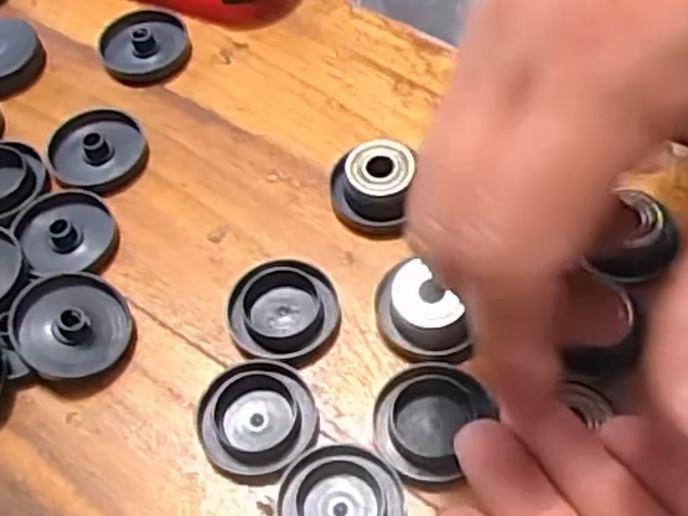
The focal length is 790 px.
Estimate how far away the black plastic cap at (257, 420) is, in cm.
21.7
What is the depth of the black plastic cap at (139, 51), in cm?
29.4
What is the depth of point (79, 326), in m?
0.227
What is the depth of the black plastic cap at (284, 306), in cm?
23.3
